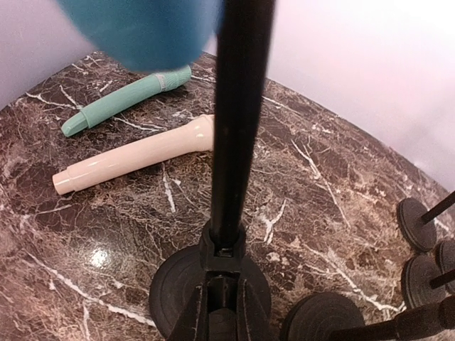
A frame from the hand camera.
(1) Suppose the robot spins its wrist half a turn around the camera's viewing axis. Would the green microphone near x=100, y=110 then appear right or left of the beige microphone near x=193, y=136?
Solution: Right
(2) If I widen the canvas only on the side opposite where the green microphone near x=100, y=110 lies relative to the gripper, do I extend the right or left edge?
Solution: Right
